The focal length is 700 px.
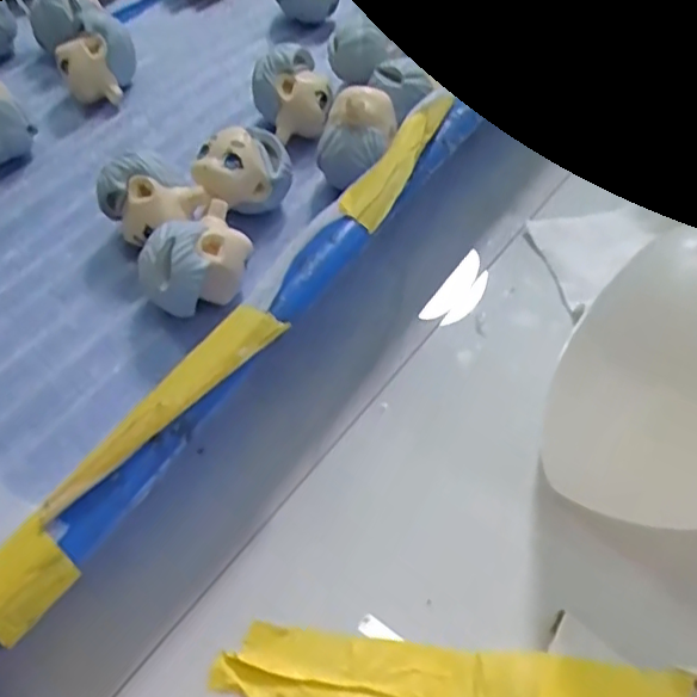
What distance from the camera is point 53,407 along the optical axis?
0.544ft

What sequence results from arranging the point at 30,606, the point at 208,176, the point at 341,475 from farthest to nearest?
1. the point at 208,176
2. the point at 341,475
3. the point at 30,606

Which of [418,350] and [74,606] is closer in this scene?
[74,606]

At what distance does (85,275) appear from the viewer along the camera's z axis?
191 millimetres

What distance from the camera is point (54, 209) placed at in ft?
0.669

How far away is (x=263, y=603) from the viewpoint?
140 millimetres

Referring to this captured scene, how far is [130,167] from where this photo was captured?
0.179 metres

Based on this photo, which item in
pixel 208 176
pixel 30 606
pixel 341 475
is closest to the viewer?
pixel 30 606

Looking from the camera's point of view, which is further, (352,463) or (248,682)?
(352,463)

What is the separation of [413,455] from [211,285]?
6.3 centimetres

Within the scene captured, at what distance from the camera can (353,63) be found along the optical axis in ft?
0.725

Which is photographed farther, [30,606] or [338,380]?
[338,380]

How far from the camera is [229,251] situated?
0.172 metres

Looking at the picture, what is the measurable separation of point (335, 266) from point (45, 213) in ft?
0.315

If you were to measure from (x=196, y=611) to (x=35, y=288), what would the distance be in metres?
0.100

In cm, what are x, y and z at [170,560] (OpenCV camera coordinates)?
(-3.4, 4.1, 13.5)

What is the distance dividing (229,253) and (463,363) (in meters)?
0.064

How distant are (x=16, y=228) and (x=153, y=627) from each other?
4.78 inches

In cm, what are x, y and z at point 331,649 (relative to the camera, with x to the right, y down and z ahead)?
(-0.3, 5.8, 13.4)

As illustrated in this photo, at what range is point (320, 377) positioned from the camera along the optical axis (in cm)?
16.6

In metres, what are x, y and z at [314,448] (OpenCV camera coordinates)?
(-0.008, 0.023, 0.161)

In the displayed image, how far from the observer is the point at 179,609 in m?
0.139

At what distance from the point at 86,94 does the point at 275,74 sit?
0.065 meters
